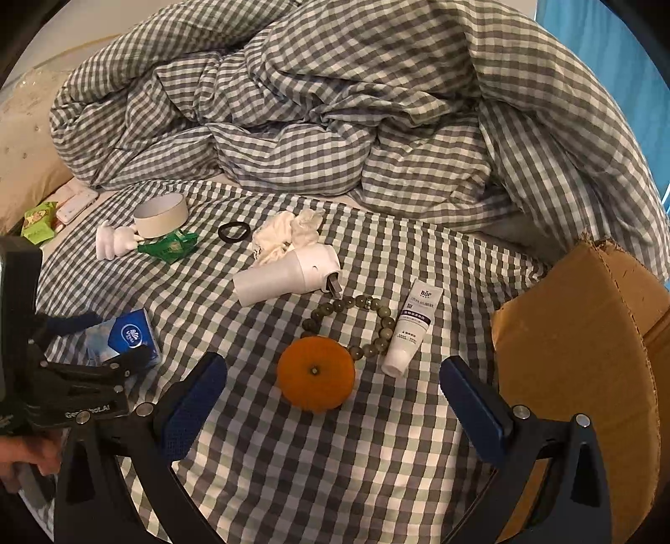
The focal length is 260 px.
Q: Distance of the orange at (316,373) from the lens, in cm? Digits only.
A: 16.5
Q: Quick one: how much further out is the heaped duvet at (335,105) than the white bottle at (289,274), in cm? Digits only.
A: 4.1
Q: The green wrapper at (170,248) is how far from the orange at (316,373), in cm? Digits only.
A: 20.6
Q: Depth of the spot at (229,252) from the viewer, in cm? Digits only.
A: 28.0
